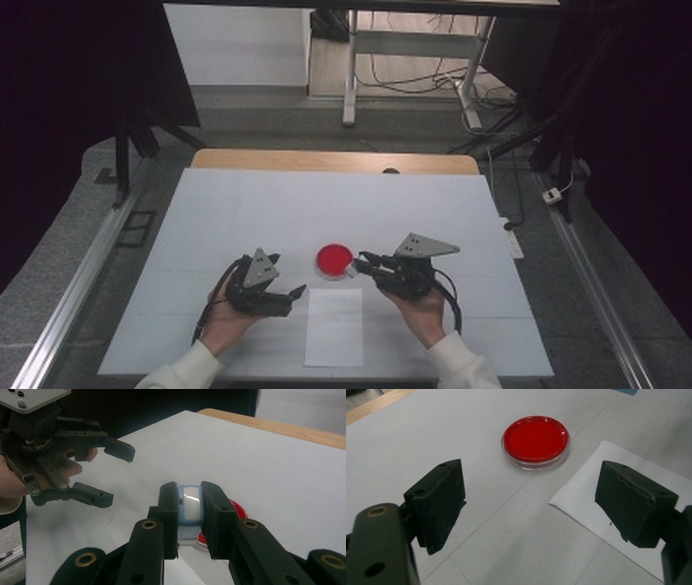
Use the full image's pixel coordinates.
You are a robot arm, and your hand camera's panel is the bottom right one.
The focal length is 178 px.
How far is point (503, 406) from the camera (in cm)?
27.4
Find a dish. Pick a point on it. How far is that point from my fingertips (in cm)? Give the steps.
Where the fingertips would meet: at (526, 479), depth ≈ 10.8 cm
Dish: at (535, 440), depth ≈ 20.7 cm
Ahead = object depth - fingertip depth = 20.7 - 10.8 = 9.9 cm
Right of the fingertips ≈ 1.5 cm
Down from the fingertips ≈ -5.0 cm
Straight-line distance = √(ahead² + right² + down²) = √(9.9² + 1.5² + (-5.0)²) = 11.2 cm
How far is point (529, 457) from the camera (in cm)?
19.0
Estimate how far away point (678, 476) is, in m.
0.177
